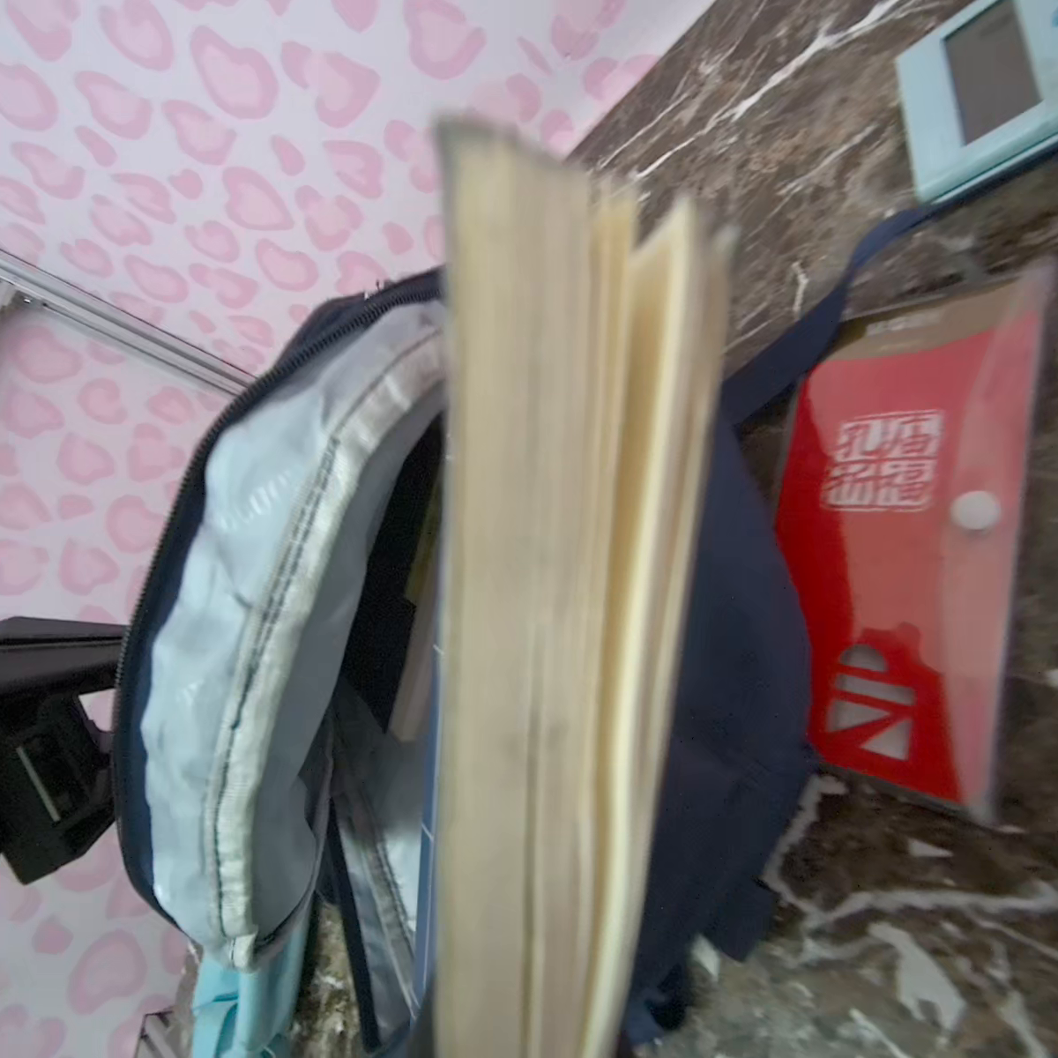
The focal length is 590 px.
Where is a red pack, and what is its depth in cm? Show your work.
Position in the image: (897, 588)
Edges: (870, 778), (927, 303)
Span in pixels = sqrt((927 - 870)^2 + (778 - 303)^2) = 478 px
Real span ≈ 16.3 cm
Distance = focal length * real span / span in pixels = 590 * 16.3 / 478 = 20.1 cm
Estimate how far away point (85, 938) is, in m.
0.639
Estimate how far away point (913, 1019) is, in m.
0.172
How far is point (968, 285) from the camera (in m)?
0.216
